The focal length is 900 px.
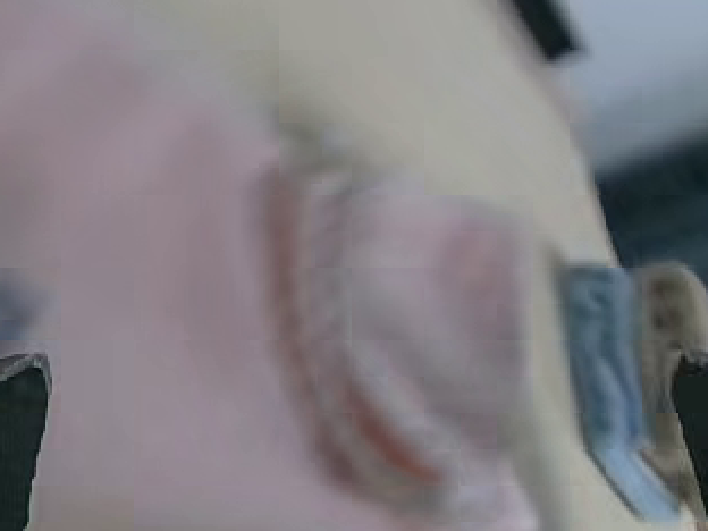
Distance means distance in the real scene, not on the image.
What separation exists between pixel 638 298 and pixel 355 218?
41.0 cm

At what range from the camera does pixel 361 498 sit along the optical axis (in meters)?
0.234

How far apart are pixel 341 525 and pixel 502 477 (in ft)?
0.329

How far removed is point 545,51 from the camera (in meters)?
0.917

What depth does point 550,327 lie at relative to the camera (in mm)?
577

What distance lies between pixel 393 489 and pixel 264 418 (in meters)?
0.062

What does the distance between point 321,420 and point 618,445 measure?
368 mm

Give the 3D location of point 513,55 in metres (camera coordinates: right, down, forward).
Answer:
(0.137, -0.181, 0.800)

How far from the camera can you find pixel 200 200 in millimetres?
210

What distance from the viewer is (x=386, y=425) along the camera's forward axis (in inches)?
9.99

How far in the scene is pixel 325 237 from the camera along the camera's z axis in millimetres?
251

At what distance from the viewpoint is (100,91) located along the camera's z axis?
18.7 cm

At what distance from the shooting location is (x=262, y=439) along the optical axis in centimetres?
20.2

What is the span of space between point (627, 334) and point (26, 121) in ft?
1.674

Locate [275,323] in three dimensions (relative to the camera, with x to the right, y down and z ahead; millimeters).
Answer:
(-20, 15, 223)

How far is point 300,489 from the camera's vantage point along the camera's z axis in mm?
209

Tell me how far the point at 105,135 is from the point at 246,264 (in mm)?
52

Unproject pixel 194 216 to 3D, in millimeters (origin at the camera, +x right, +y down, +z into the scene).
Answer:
(-37, -11, 206)
